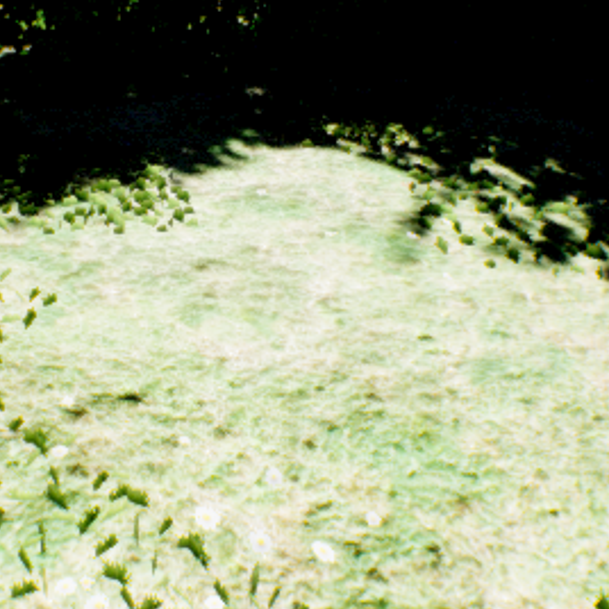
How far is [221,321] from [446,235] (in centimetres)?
207

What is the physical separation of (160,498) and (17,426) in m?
0.60

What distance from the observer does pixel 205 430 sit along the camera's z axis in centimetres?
295

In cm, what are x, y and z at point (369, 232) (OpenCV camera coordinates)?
(40, -50, 488)

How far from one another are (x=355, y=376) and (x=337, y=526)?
2.84 feet

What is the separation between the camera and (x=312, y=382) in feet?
11.1

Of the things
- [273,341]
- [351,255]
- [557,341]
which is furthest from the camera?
[351,255]

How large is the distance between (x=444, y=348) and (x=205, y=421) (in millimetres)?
1401

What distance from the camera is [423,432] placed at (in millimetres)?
3263

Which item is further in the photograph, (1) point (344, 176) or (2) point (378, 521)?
(1) point (344, 176)

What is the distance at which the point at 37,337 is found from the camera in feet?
10.5

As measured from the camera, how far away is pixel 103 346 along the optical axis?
10.7 ft

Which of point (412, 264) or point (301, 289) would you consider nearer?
point (301, 289)

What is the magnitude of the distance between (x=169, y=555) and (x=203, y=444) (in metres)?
0.51

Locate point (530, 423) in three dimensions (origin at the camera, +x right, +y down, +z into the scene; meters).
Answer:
(0.95, 0.48, 3.47)

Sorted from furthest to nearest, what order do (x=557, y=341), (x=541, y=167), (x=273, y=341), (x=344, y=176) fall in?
(x=541, y=167)
(x=344, y=176)
(x=557, y=341)
(x=273, y=341)

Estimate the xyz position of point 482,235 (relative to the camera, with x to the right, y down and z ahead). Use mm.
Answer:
(1185, -514, 5208)

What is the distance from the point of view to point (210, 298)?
378cm

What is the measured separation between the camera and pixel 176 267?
3987 millimetres

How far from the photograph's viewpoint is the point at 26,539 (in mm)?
2393

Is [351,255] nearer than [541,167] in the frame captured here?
Yes

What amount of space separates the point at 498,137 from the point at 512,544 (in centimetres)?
534

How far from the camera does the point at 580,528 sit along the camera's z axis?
3060 mm
